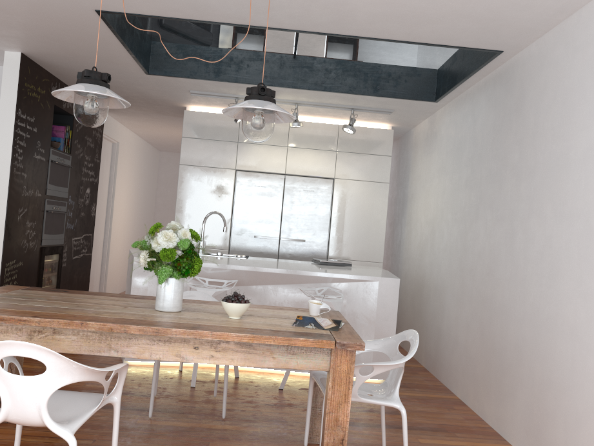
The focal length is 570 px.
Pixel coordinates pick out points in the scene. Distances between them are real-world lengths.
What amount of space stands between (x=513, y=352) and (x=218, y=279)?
2262 millimetres

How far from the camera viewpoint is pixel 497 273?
3.90 meters

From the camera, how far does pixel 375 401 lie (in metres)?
2.80

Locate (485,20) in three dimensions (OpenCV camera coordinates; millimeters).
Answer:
(1112, -1188, 3361)

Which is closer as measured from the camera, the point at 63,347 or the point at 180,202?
the point at 63,347

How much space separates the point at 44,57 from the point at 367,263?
12.7 feet

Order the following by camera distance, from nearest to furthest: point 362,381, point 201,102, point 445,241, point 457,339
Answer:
point 362,381
point 457,339
point 445,241
point 201,102

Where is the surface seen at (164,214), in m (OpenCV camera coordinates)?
(-2.54, -0.16, 10.99)

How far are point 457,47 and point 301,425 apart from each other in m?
2.65

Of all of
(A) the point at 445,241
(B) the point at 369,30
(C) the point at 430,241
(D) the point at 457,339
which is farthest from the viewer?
(C) the point at 430,241

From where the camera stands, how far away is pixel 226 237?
6.46m

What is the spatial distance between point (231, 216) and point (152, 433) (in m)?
3.53

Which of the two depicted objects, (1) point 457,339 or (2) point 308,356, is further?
(1) point 457,339

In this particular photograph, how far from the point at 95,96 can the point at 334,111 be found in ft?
12.1

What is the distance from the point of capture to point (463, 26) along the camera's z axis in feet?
11.4

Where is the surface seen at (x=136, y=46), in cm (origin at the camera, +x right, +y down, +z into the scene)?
(-132, -145, 472)

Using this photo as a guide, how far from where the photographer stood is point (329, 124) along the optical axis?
6.53m

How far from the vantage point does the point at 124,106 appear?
2967mm

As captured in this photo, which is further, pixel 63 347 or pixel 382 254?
pixel 382 254

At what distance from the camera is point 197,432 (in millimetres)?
3230

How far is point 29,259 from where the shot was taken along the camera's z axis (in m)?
5.41

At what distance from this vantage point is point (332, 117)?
256 inches

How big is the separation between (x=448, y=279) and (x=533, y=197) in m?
1.62
